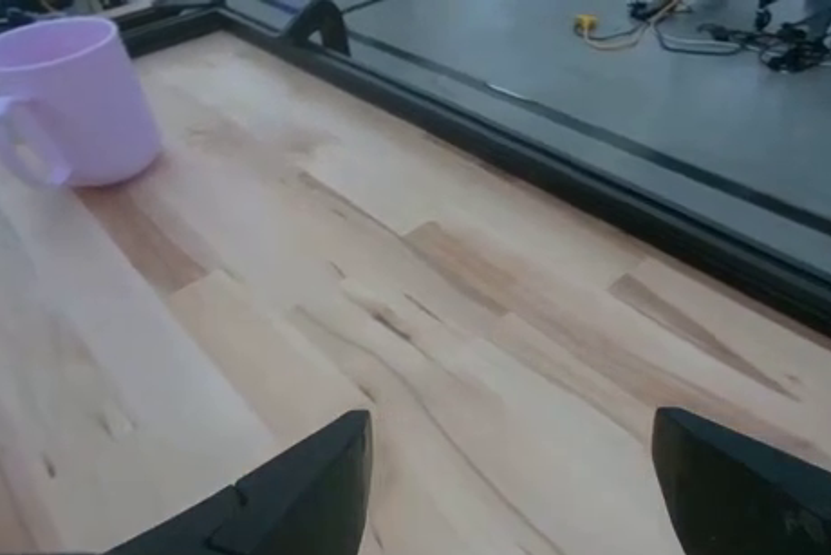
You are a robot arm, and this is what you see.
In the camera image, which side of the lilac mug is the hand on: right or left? Right.
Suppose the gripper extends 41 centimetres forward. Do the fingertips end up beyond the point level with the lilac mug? Yes.
